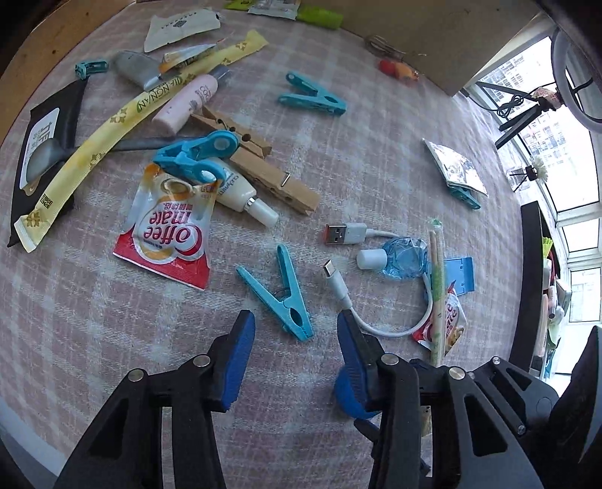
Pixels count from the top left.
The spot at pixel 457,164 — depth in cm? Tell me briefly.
Approximately 19.3 cm.
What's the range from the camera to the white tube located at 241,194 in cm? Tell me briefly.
It's 12.2 cm away.
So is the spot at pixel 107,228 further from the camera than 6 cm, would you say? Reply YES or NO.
YES
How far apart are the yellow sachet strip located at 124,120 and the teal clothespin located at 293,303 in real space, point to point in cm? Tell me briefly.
About 15.5 cm apart.
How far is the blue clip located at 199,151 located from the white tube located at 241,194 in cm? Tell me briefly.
About 3.8 cm, straight-line.
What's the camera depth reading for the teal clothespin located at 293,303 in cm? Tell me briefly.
Looks like 12.3 cm.
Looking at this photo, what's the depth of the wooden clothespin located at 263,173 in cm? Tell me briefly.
12.6 cm.
